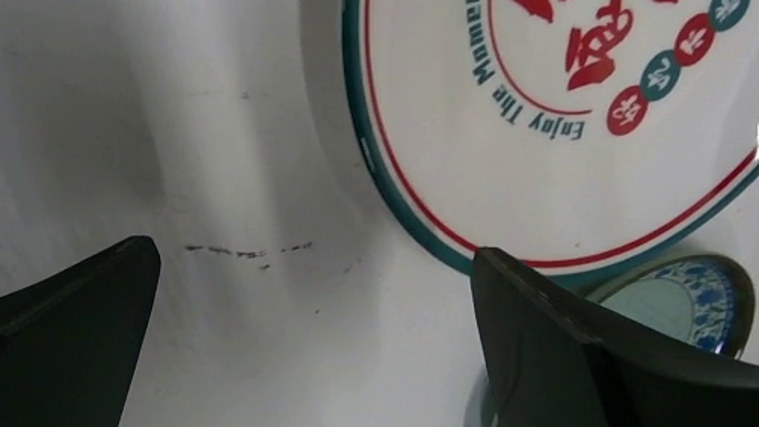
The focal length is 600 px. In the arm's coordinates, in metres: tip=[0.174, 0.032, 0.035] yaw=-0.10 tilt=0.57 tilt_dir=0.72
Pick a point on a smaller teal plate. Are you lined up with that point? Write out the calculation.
Smaller teal plate: at (682, 304)
Going straight down, the gripper lands at: (273, 200)
Gap right in the picture: about 0.196 m
Gap up in the picture: about -0.094 m
Picture right, in the arm's axes = (cos(yaw), sin(yaw)) = (cos(-0.10), sin(-0.10)) = (0.995, -0.100)
Picture up, in the arm's axes = (-sin(yaw), cos(yaw)) = (0.100, 0.995)
Move = gap right * picture right + gap up * picture up = 0.196 * (0.995, -0.100) + (-0.094) * (0.100, 0.995) = (0.186, -0.113) m
Goal = tip + move = (0.174, 0.032) + (0.186, -0.113) = (0.360, -0.081) m
Distance to move = sqrt(0.186^2 + (-0.113)^2) = 0.218 m
Lined up (within 0.02 m)? 0.218 >= 0.02, so no
